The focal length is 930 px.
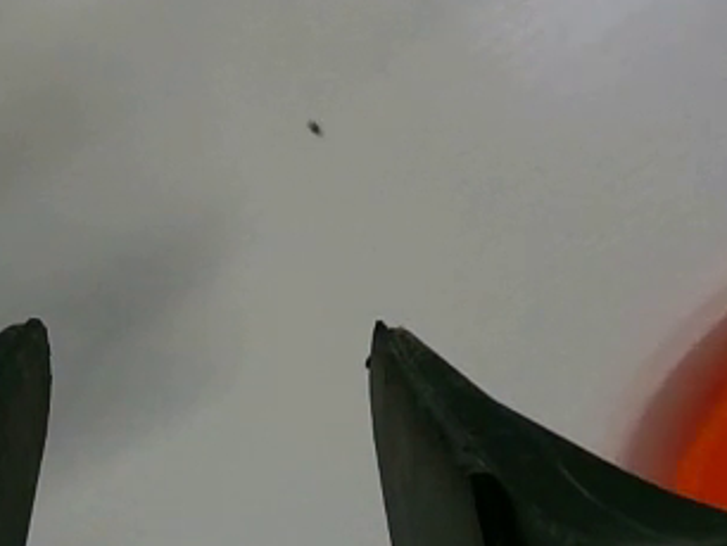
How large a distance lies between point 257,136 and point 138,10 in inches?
1.49

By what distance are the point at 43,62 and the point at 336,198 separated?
7.2cm

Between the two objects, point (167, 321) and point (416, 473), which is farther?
point (167, 321)

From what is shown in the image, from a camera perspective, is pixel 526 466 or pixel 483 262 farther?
pixel 483 262

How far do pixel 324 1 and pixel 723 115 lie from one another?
4.10 inches

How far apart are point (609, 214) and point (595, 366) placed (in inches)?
1.83

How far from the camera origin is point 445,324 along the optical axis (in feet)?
0.794

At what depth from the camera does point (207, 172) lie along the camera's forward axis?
20.4 cm

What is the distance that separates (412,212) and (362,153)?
0.068 ft

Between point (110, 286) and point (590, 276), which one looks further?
point (590, 276)

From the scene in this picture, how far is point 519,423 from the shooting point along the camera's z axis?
4.11 inches

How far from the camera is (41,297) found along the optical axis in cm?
20.8

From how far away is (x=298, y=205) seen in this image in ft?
0.702

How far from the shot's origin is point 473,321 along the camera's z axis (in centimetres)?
24.4

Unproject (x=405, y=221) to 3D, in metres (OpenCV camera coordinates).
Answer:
(0.009, -0.012, 0.224)

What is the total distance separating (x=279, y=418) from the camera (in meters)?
0.243

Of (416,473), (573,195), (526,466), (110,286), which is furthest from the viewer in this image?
(573,195)

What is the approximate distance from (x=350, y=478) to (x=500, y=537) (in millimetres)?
186

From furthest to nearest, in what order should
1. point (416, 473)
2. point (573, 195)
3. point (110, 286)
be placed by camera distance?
1. point (573, 195)
2. point (110, 286)
3. point (416, 473)

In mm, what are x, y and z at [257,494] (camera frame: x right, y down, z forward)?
(-29, 60, 254)

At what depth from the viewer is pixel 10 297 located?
205 millimetres

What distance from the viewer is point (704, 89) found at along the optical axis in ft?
0.749

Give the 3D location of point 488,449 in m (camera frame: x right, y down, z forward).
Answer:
(0.012, 0.017, 0.095)
